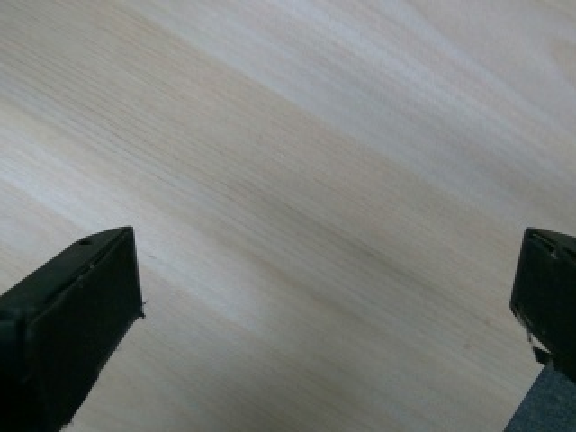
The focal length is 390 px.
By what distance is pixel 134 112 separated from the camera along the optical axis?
0.487 ft

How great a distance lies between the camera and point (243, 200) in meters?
0.147

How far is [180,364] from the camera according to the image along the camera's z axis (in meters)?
0.151

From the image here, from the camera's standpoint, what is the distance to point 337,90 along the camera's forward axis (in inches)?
5.65

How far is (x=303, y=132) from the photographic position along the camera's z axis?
0.145m

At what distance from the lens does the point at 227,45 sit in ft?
0.477

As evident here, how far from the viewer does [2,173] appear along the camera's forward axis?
15.3cm

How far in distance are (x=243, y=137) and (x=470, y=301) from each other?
10.3cm

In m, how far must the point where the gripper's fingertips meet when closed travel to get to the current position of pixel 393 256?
0.044

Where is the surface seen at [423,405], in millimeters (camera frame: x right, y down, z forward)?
(51, 71, 145)

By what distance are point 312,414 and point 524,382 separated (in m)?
0.080

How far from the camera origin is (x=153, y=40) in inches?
5.79

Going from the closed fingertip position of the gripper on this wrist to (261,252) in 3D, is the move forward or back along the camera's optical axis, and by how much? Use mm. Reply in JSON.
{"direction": "forward", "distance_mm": 35}

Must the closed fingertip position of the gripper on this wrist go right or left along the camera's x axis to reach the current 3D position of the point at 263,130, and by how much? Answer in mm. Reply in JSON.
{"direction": "left", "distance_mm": 19}

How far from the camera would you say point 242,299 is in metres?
0.148

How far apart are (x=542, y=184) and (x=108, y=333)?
0.146 meters

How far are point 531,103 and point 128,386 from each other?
18.5 centimetres

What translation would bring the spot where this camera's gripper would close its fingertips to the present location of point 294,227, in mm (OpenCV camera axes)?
(-7, -2, 34)

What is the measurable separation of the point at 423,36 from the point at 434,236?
0.239 ft

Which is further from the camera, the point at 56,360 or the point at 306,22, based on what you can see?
the point at 306,22

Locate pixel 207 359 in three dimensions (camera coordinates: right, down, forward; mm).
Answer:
(-31, 55, 150)

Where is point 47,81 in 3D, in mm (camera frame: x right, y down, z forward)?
(-92, -52, 150)

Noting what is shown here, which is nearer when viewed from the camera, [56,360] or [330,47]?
[56,360]
